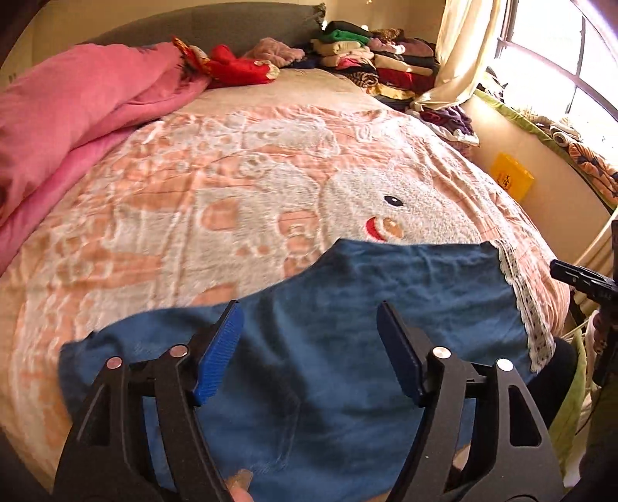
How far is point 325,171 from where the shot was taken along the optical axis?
0.353m

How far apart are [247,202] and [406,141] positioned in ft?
1.475

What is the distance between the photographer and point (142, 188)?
0.898ft

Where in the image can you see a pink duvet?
(78, 111)

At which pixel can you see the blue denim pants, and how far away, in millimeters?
(347, 347), 176 millimeters

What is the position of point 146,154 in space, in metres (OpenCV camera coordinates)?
(-0.298, -0.169, 0.340)

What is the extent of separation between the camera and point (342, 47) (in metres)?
1.210

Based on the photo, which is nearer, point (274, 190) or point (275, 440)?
point (275, 440)

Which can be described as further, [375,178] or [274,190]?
[375,178]

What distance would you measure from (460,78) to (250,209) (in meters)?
1.826

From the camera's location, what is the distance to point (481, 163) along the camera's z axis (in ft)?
4.222

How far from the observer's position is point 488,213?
0.342 m

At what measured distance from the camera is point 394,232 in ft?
0.938

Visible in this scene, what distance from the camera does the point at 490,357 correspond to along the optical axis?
0.176 metres

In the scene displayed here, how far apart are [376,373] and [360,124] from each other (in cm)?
54.7

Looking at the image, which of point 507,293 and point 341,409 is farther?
point 507,293

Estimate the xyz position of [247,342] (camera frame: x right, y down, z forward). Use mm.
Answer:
(-44, 70, 160)

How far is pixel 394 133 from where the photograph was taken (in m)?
0.546

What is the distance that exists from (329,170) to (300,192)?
8.0 centimetres
